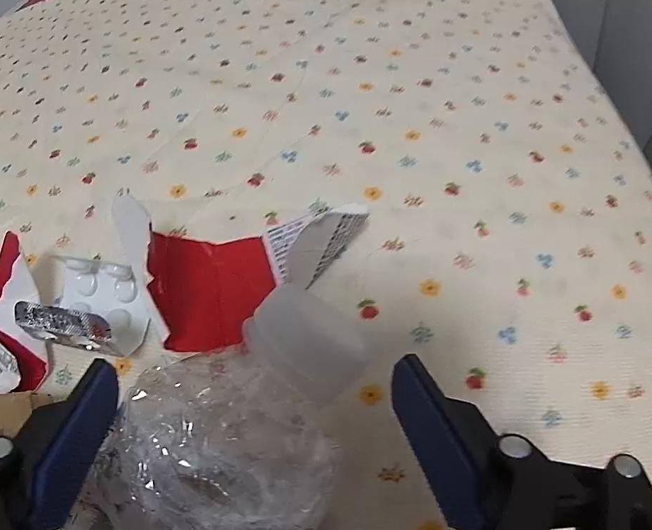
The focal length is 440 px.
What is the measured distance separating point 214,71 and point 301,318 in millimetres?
207

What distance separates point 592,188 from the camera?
0.630 feet

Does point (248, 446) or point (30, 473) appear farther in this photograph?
point (248, 446)

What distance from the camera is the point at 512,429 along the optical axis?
0.430 ft

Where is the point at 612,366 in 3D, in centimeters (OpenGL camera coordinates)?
(11.4, -4.0, -14.1)

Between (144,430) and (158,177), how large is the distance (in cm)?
13.1

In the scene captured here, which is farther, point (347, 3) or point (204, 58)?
point (347, 3)

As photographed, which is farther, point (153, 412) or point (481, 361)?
point (481, 361)

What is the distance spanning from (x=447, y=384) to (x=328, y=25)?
259 millimetres

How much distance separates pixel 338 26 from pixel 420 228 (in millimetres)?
189

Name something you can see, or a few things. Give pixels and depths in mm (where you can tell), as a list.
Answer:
- torn red carton (211, 284): 159 mm
- blister pack (83, 305)
- crushed clear bottle (211, 482)

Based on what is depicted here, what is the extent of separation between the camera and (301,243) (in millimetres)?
144

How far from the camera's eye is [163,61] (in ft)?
0.864

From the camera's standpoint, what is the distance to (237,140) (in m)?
0.211

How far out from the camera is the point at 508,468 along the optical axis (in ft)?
0.235

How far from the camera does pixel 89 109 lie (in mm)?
237

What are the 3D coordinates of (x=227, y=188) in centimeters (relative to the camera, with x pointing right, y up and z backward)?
(-4.4, 3.5, -19.1)

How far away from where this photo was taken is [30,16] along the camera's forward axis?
14.91 inches
